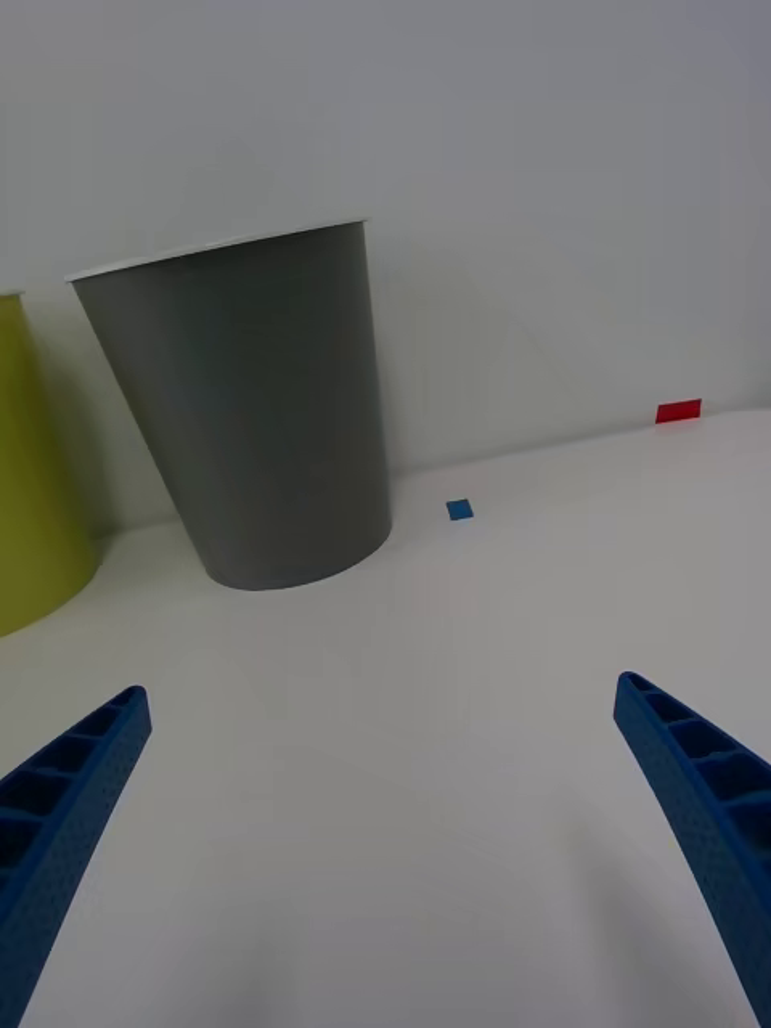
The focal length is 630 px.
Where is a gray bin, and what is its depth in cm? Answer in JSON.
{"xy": [261, 402], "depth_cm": 38.8}
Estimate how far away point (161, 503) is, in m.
0.61
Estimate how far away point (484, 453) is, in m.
0.62
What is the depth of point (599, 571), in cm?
40.1
